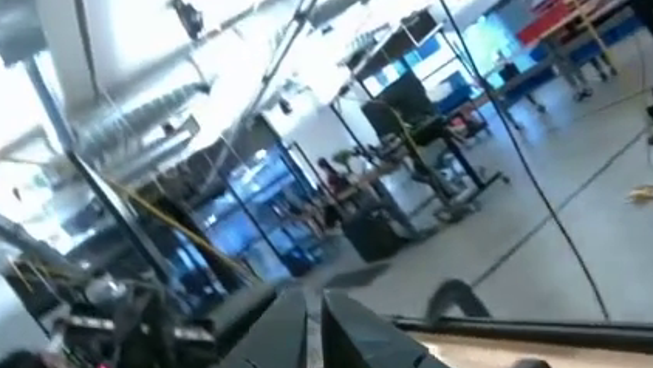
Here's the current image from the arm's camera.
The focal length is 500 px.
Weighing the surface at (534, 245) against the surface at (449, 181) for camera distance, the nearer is the surface at (534, 245).
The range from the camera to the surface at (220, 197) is 5.06m.
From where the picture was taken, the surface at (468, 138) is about 5.20m away.
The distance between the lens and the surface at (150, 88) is 4.66m.
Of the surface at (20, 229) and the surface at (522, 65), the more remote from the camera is the surface at (522, 65).
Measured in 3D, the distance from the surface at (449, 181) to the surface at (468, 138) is 0.52m.
